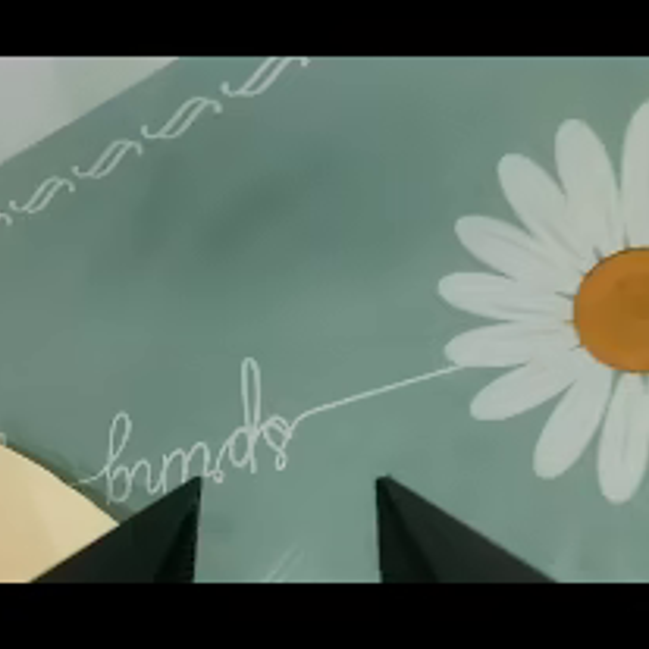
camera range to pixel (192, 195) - 26.4 centimetres.
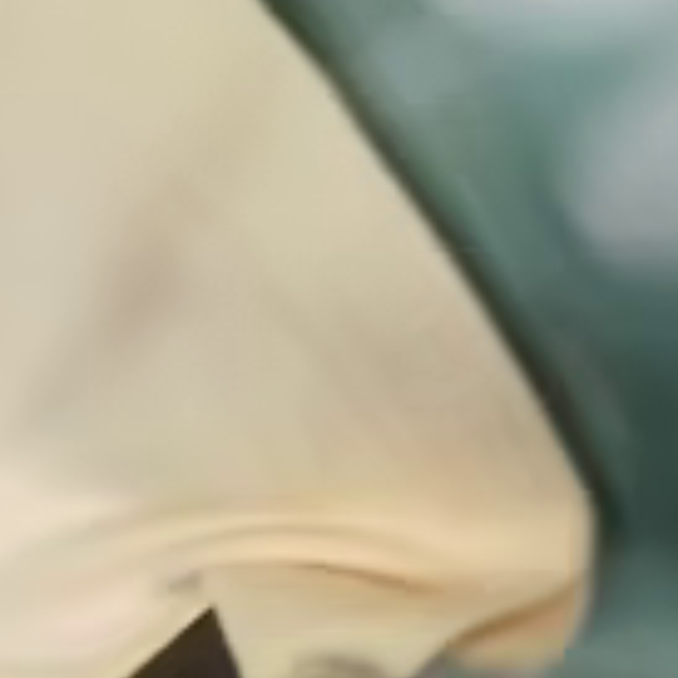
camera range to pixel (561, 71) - 9.9 centimetres.
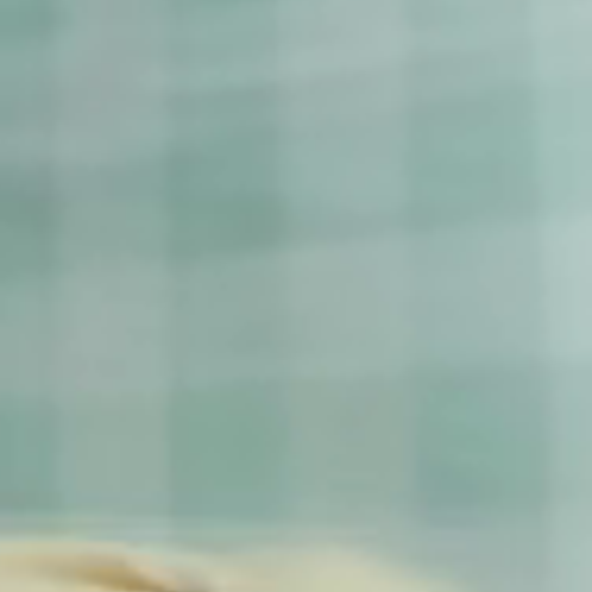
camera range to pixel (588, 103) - 43.0 centimetres.
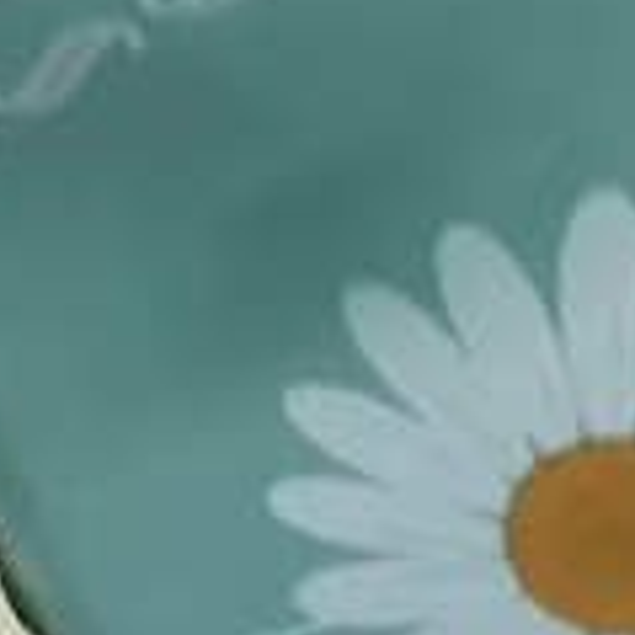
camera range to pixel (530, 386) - 19.8 centimetres.
